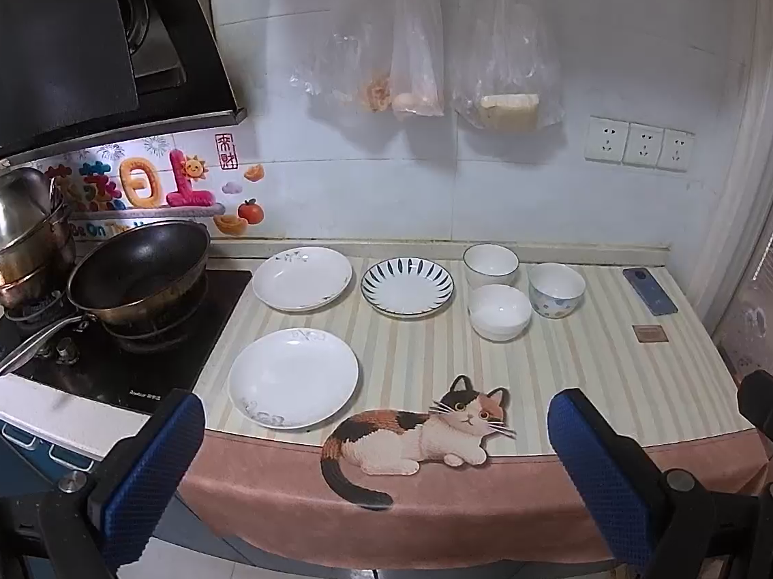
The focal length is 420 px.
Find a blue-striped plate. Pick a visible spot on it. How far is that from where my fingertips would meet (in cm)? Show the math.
Where the fingertips would meet: at (375, 376), depth ~ 13.1 cm
Blue-striped plate: at (407, 287), depth ~ 84.8 cm
Forward = object depth - fingertip depth = 84.8 - 13.1 = 71.7 cm
Right of the fingertips ~ 6.3 cm
Down from the fingertips ~ 0.7 cm
Total distance = sqrt(forward**2 + right**2 + down**2) = sqrt(71.7**2 + 6.3**2 + 0.7**2) = 72.0 cm
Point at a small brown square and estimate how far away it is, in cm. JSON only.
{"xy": [649, 333], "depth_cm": 68.9}
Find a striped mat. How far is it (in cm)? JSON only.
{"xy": [427, 359], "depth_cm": 69.1}
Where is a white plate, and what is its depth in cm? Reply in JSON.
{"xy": [292, 377], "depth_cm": 66.8}
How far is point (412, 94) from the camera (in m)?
0.62
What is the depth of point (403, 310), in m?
0.79
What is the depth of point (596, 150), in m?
0.73
